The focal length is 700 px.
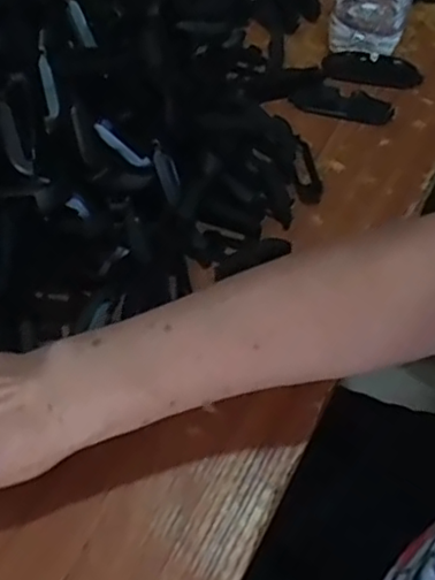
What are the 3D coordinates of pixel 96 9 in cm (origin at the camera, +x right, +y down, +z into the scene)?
(-8.5, -19.7, 48.1)

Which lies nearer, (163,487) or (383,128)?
(163,487)

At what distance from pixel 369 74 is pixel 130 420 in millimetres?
374

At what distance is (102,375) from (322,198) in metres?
0.248

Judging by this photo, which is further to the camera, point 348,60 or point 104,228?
point 348,60

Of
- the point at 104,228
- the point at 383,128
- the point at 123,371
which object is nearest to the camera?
the point at 123,371

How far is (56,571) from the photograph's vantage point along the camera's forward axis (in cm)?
40.2

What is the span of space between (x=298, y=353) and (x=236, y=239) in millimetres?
155

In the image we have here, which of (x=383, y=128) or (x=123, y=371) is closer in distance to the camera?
(x=123, y=371)

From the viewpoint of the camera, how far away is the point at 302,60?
0.590 metres

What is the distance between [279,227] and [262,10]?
226 millimetres

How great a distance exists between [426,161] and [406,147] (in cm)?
1.9

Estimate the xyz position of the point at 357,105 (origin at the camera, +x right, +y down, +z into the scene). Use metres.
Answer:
(0.113, -0.150, 0.559)

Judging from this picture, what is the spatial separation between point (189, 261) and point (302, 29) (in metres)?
0.259

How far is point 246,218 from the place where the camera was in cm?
50.6

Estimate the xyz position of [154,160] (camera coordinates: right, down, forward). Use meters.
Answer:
(-0.043, -0.088, 0.470)

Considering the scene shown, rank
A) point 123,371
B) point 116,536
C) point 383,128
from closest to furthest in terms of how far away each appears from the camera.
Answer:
point 123,371 → point 116,536 → point 383,128

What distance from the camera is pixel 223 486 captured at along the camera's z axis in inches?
16.78

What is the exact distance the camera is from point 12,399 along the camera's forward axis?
0.350m

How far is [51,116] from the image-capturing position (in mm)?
452

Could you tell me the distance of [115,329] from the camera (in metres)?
0.365

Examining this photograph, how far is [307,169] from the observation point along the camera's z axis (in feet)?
1.748

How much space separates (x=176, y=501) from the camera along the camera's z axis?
0.419m
